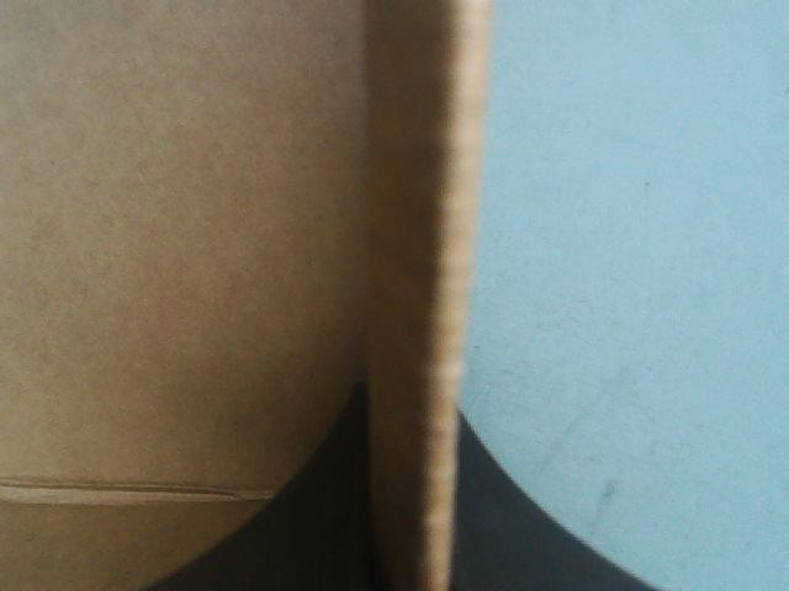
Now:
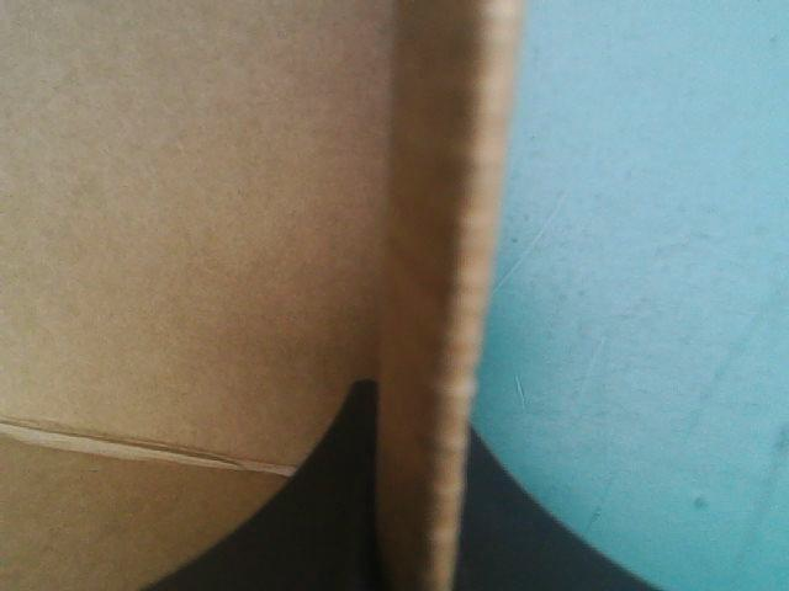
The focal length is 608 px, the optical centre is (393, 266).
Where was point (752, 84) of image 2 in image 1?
[623, 217]
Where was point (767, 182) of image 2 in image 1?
[623, 290]
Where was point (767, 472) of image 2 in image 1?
[594, 516]
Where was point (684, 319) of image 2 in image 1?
[550, 382]
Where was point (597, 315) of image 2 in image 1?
[486, 367]
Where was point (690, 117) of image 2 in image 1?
[576, 231]
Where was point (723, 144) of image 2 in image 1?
[596, 255]
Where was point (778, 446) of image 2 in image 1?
[605, 496]
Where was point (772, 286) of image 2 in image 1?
[616, 368]
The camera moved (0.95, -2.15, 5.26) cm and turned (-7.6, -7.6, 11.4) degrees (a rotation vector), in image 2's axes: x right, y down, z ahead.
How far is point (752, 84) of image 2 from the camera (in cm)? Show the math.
In image 1: (623, 217)
Lens distortion: small
Corrected for the turn = (623, 217) rotated by (7.6, 7.6, -11.4) degrees = (703, 72)
Disparity in x = 703 - 752 = -49 px
Pixels from centre = 703 - 393 = 310 px
Depth = (focal length × move right - pixels from centre × move ahead) / disparity = (608 × 0.95 - 310 × 5.26) / (-49) = (577.6 - 1630.6) / (-49) = -1053 / (-49) = 21.5 cm
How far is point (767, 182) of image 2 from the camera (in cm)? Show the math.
In image 1: (623, 290)
Lens distortion: small
Corrected for the turn = (623, 290) rotated by (7.6, 7.6, -11.4) degrees = (715, 151)
Disparity in x = 715 - 767 = -52 px
Pixels from centre = 715 - 393 = 322 px
Depth = (focal length × move right - pixels from centre × move ahead) / disparity = (608 × 0.95 - 322 × 5.26) / (-52) = (577.6 - 1693.72) / (-52) = -1116.12 / (-52) = 21.5 cm
